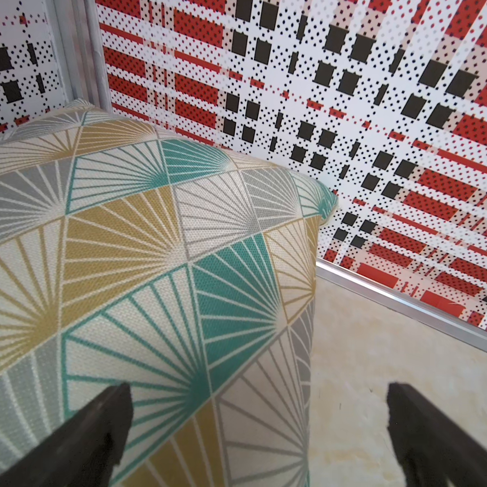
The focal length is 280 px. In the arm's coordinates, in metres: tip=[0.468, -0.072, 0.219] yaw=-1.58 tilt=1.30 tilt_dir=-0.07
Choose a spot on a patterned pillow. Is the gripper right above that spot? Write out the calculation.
Patterned pillow: at (72, 254)
Going straight down, the gripper lands at: (227, 447)
Offset right in the picture ≈ -0.101 m
Offset up in the picture ≈ 0.078 m
Picture right, in the arm's axes = (cos(yaw), sin(yaw)) = (cos(-1.58), sin(-1.58)) = (-0.009, -1.000)
Picture up, in the arm's axes = (-sin(yaw), cos(yaw)) = (1.000, -0.009)
Move = offset right × picture right + offset up × picture up = -0.101 × (-0.009, -1.000) + 0.078 × (1.000, -0.009) = (0.079, 0.100) m
Target = tip + move = (0.468, -0.072) + (0.079, 0.100) = (0.547, 0.028) m
Distance to move = √(0.079² + 0.100²) = 0.127 m
Lined up (within 0.02 m)? 0.127 ≥ 0.02, so no
